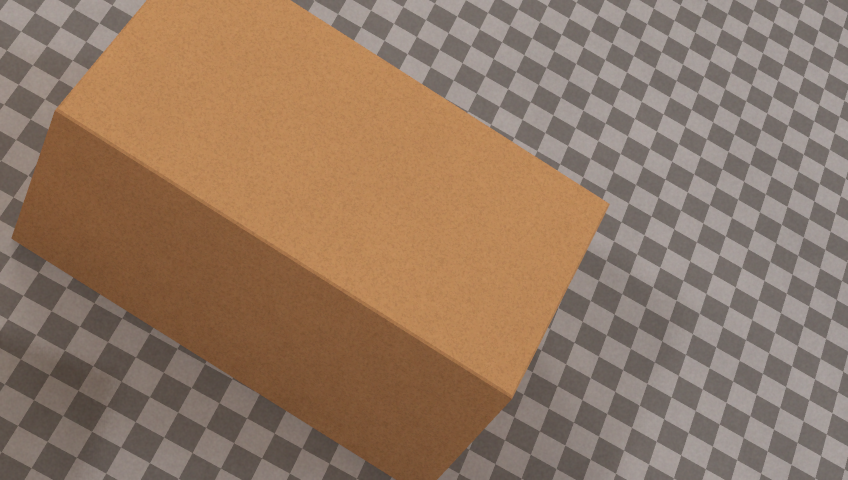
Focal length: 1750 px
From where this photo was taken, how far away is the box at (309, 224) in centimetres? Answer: 61.8 cm
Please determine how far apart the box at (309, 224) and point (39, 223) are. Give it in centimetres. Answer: 11.2 cm
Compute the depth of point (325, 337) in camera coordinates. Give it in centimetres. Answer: 63.3 cm
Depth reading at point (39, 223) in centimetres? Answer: 65.9 cm
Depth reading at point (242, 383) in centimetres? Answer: 67.9 cm
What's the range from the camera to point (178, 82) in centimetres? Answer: 62.9 cm
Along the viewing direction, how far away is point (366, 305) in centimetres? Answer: 61.0 cm
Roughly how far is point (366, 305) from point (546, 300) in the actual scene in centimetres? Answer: 7.1 cm
